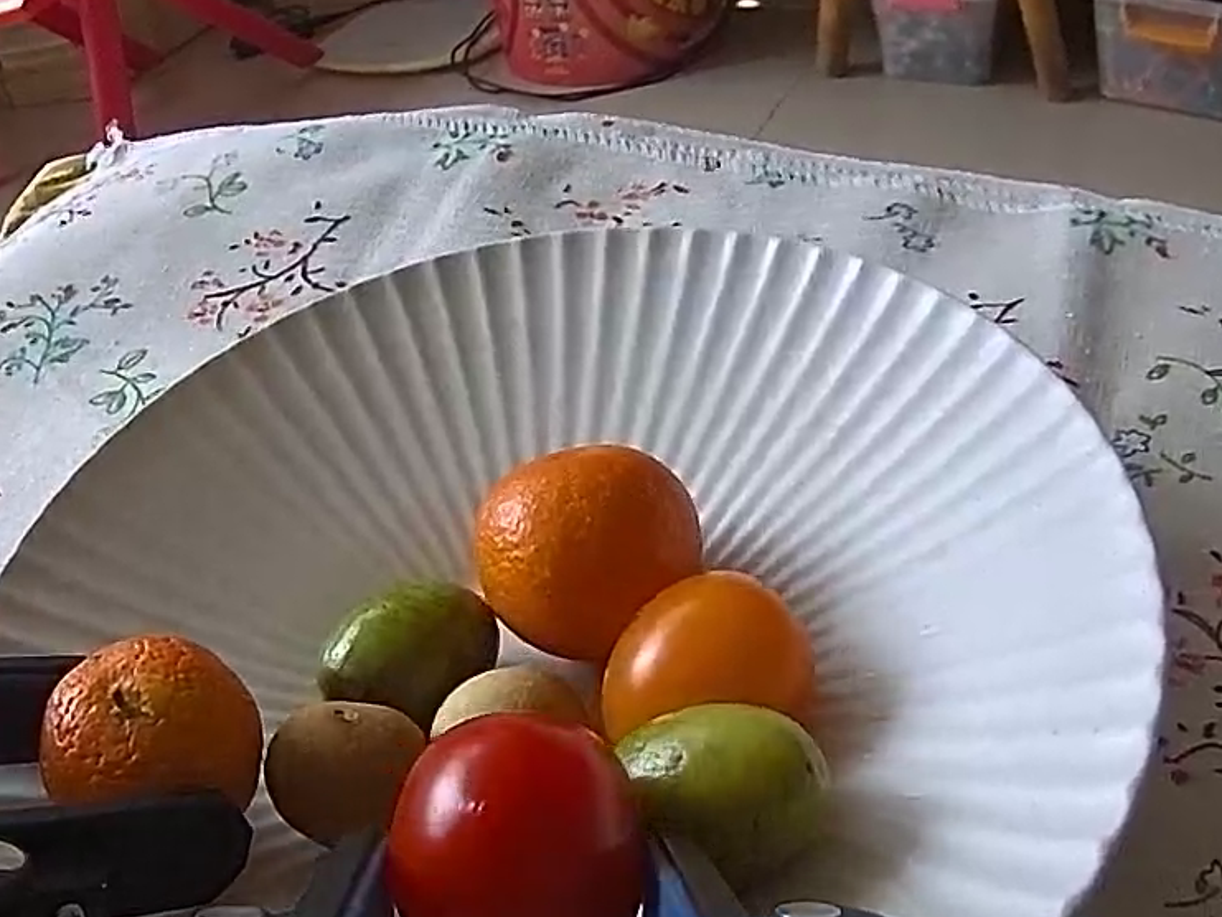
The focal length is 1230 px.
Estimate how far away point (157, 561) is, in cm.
24.3
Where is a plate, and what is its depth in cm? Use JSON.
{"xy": [876, 456], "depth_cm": 22.4}
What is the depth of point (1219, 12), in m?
0.862
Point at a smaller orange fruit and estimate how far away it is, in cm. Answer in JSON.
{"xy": [154, 716], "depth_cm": 17.6}
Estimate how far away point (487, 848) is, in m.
0.130
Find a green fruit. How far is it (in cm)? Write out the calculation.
Pixel: (731, 782)
Endpoints: (700, 706), (770, 874)
Size in pixels = sqrt((770 - 700)^2 + (874 - 706)^2) = 182 px
Actual size: about 2.5 cm
Depth = focal length * actual size / size in pixels = 1230 * 2.5 / 182 = 16.9 cm
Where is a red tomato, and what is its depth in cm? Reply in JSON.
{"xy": [520, 827], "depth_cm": 13.0}
